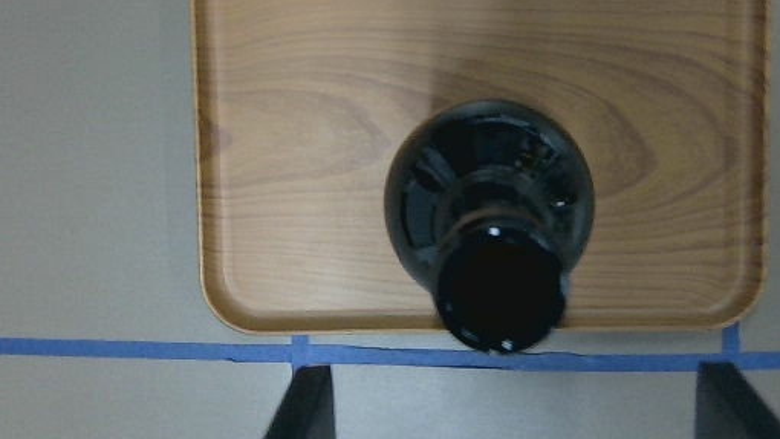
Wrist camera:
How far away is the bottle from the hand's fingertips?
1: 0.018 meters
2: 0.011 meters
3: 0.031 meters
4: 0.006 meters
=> 3
